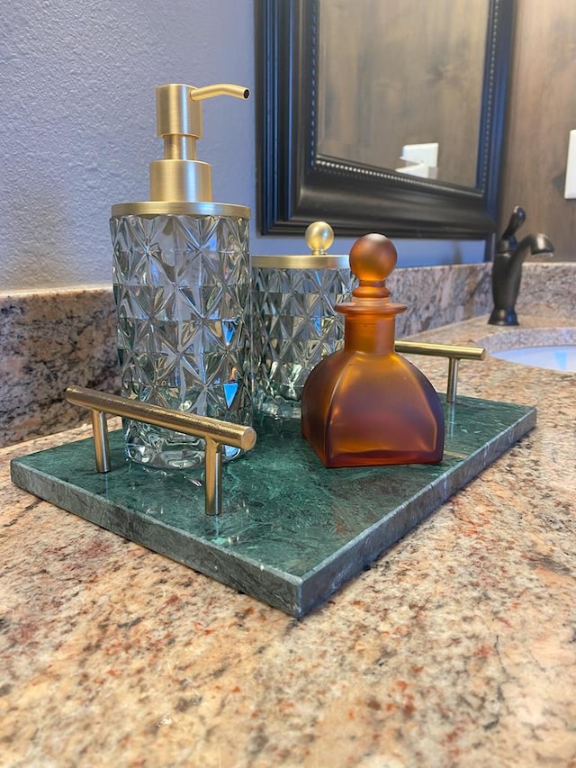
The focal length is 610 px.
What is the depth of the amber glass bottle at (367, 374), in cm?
37.4
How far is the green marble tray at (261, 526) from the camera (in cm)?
32.4
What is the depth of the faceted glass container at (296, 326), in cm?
47.8
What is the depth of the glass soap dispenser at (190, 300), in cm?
37.4
